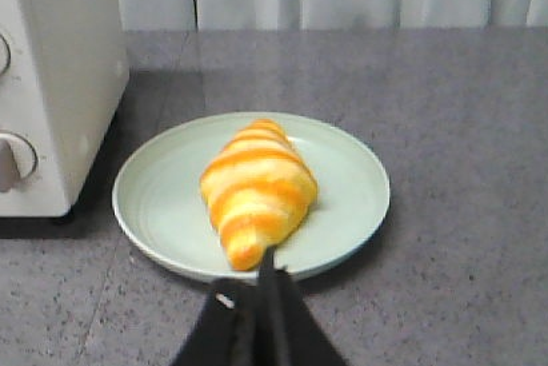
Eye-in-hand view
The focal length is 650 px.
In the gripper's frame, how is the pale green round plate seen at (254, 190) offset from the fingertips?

right by 0.3 centimeters, down by 11.0 centimeters, forward by 30.1 centimeters

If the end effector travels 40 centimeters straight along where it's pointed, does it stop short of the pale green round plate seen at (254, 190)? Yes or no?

no

